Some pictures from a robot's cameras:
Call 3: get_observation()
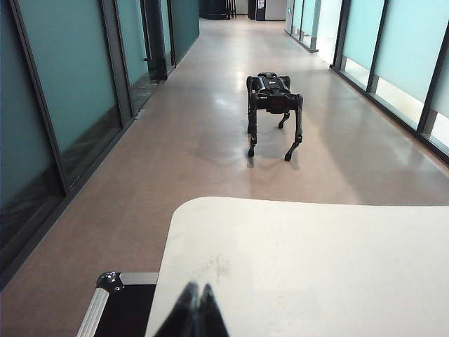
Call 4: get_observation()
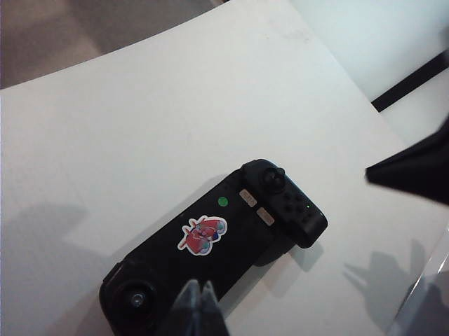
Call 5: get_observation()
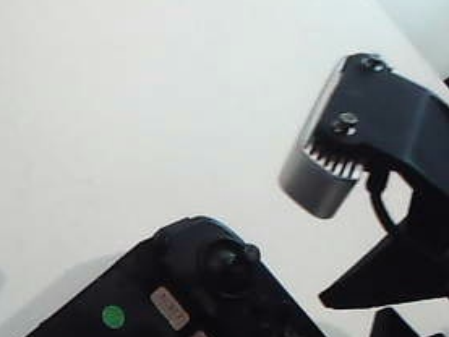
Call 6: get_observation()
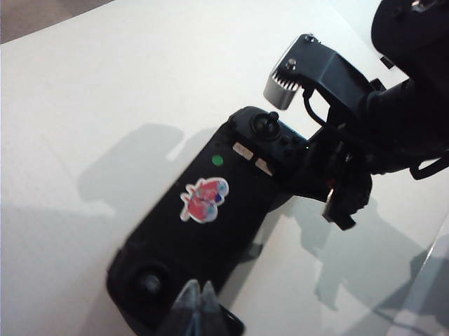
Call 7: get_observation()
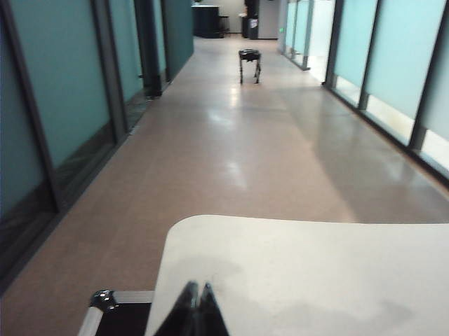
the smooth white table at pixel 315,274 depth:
1.1 feet
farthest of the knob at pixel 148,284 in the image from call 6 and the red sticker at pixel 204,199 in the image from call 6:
the red sticker
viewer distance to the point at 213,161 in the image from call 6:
0.9 feet
